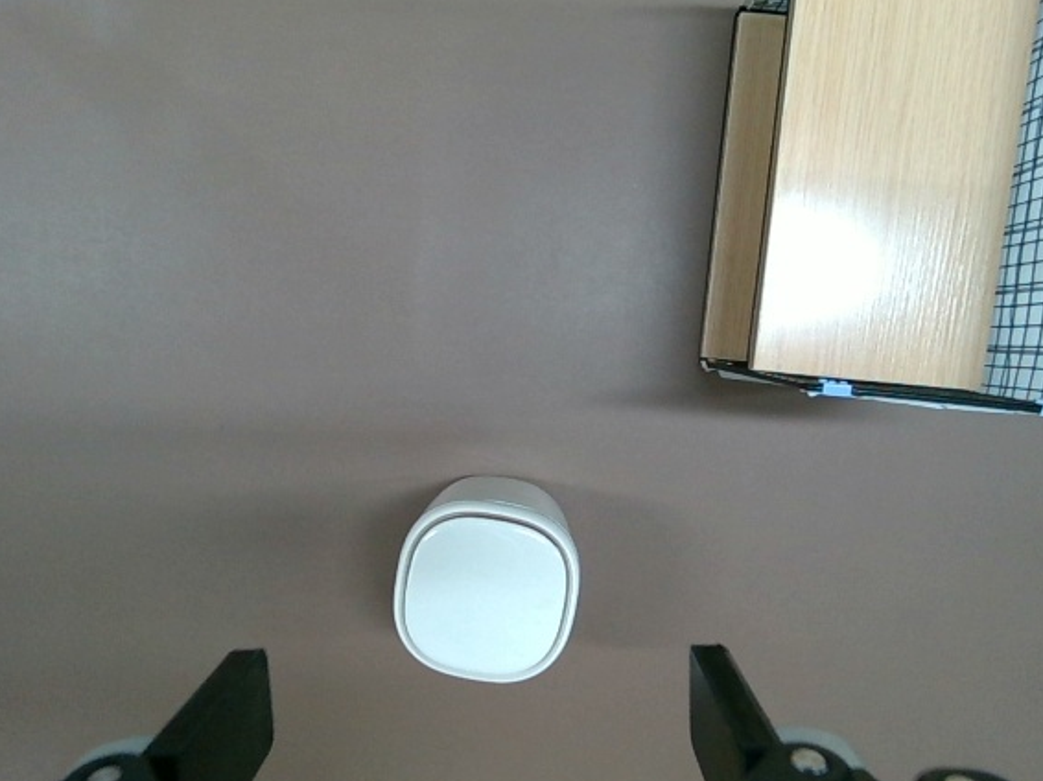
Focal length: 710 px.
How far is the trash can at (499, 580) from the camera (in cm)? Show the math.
True size ≈ 13.5 cm
Endpoints: (396, 567), (579, 590)
Apparent size = √((579 - 396)² + (590 - 567)²) = 184 px
Distance from the camera = focal length · true size / apparent size = 710 · 13.5 / 184 = 52.1 cm
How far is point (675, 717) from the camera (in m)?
0.67
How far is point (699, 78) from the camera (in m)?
0.61
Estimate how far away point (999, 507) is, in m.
0.65
